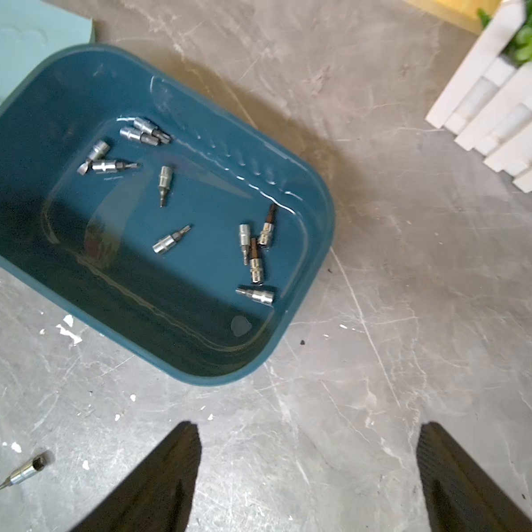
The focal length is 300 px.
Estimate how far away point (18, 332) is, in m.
0.249
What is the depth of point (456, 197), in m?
0.304
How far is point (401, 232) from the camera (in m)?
0.292
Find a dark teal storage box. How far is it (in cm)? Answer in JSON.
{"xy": [66, 228], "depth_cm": 26.2}
